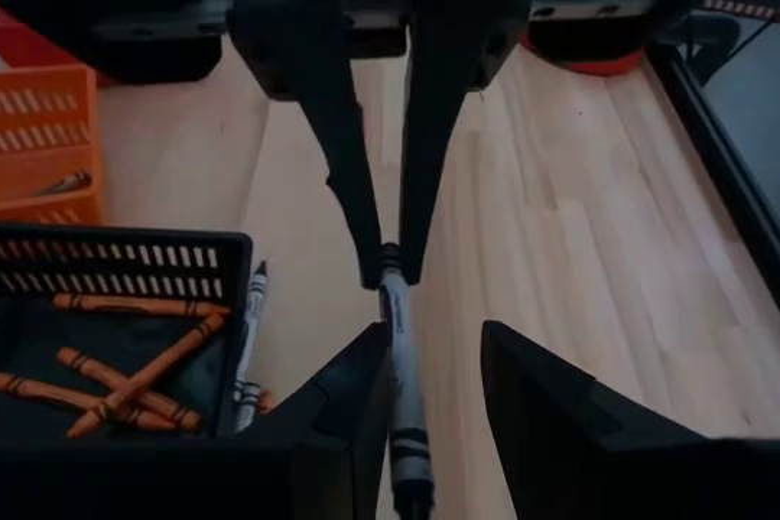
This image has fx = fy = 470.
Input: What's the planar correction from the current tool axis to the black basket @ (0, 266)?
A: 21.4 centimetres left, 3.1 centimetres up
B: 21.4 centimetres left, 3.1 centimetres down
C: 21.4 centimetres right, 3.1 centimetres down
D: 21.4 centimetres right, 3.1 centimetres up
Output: B
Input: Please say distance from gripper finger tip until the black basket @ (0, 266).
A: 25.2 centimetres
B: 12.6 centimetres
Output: A
